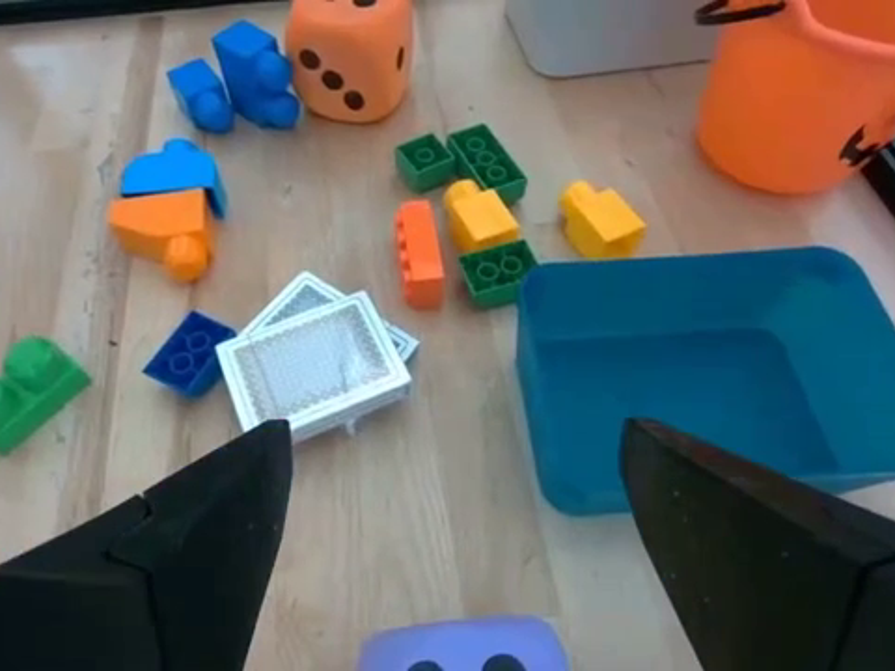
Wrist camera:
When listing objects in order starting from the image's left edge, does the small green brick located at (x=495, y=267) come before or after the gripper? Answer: After
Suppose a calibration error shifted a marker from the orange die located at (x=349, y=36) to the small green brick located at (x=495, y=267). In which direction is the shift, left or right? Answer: Right
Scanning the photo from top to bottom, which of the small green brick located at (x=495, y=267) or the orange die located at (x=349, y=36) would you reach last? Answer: The small green brick
